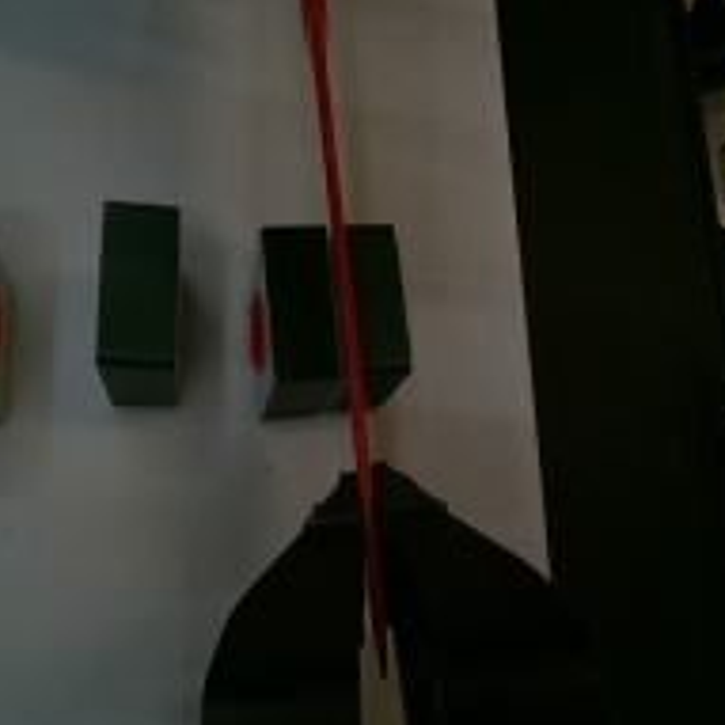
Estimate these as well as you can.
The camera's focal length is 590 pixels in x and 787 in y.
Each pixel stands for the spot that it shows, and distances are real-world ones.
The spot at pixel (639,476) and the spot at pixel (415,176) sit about 0.116 m from each other.
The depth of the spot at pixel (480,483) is 0.197 m.
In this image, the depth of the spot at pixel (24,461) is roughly 0.166 m.
